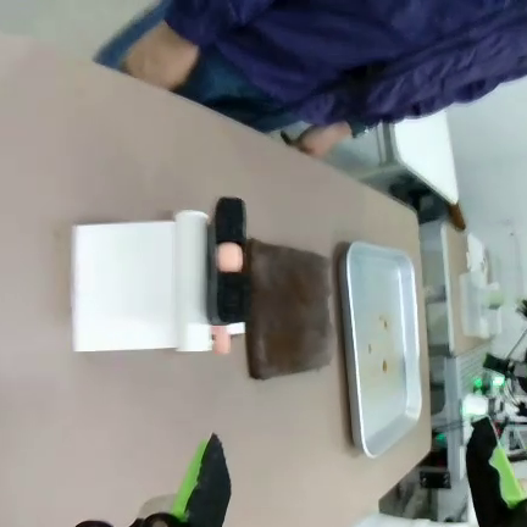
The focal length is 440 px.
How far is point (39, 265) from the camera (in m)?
0.300
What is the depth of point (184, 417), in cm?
41.4
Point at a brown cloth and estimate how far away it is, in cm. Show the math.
Pixel: (289, 323)
Edges: (289, 248), (289, 373)
Apparent size = 373 - 248 = 125 px
Real size: about 16.0 cm
Distance from the camera = focal length * real size / apparent size = 440 * 16.0 / 125 = 56.3 cm
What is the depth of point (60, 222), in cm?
31.7
